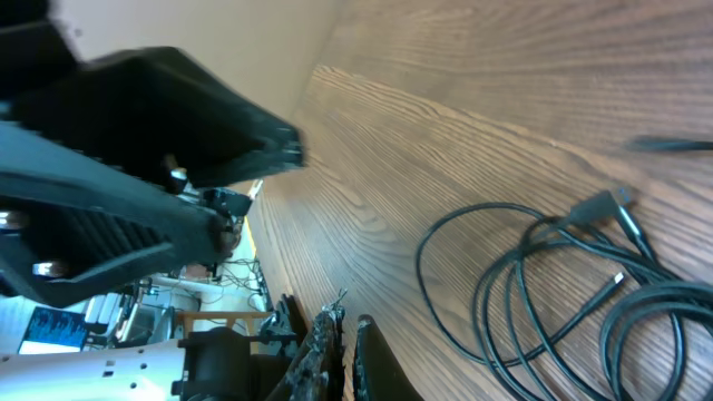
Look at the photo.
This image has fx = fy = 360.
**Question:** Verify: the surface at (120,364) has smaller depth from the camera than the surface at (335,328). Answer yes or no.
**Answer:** No

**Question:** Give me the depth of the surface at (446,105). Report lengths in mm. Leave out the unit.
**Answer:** 429

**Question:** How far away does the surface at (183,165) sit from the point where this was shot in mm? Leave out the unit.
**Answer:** 171

